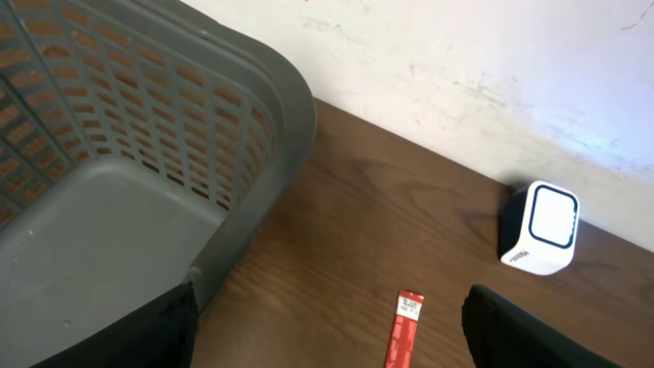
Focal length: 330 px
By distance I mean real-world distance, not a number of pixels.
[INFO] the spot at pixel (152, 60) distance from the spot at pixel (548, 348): 30.9 cm
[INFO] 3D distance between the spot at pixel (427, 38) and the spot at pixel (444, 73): 5.8 cm
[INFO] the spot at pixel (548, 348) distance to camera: 6.1 cm
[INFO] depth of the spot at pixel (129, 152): 40.7 cm
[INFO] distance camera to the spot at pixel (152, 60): 27.0 cm
